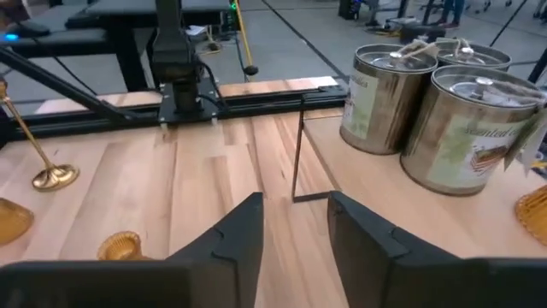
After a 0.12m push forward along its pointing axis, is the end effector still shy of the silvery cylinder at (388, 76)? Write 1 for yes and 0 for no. 1
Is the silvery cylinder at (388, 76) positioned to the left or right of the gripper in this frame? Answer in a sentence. Compared with the jaws, the silvery cylinder at (388, 76) is off to the right.
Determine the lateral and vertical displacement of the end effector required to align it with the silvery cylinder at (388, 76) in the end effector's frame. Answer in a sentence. To center the silvery cylinder at (388, 76) on the tool axis, the gripper moves 0.092m right and 0.036m up.
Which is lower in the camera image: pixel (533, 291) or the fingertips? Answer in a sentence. In the camera image, pixel (533, 291) appears lower than the fingertips.
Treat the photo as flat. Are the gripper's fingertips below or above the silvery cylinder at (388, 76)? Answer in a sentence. In the photo, the gripper's fingertips are below the silvery cylinder at (388, 76).
